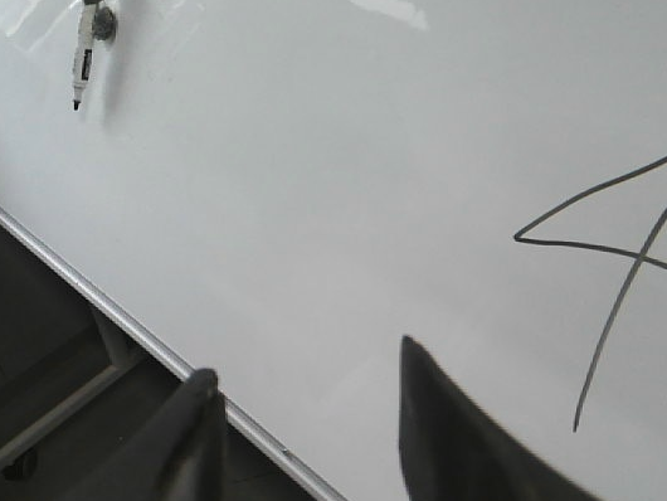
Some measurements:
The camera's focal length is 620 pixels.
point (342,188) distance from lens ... 17.2 inches
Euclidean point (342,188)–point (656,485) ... 10.0 inches
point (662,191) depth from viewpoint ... 13.1 inches
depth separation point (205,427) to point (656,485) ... 10.0 inches
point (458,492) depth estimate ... 3.2 inches
